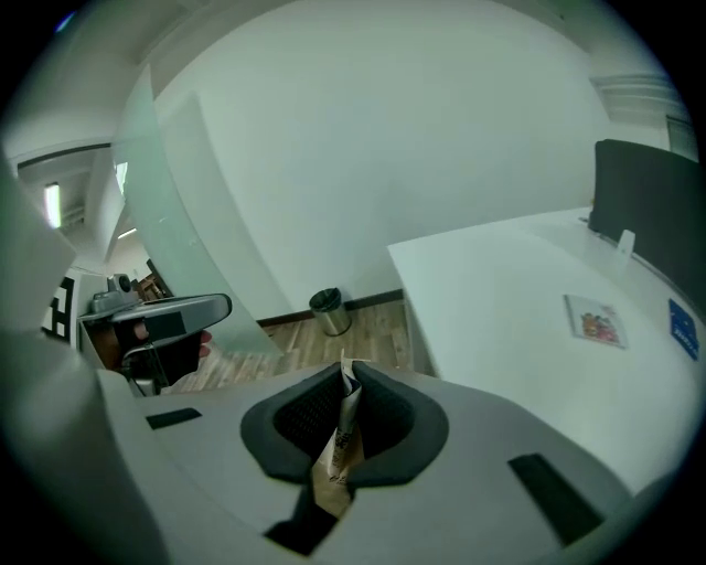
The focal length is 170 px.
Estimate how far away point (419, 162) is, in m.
0.858
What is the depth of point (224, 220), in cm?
107.6
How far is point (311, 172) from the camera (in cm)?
92.5
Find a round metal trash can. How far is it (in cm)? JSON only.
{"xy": [327, 307], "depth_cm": 111.8}
